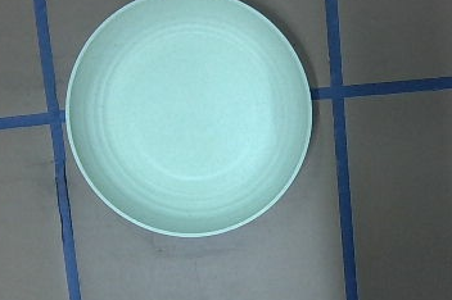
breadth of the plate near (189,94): 20.0 cm
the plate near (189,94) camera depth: 50.0 cm
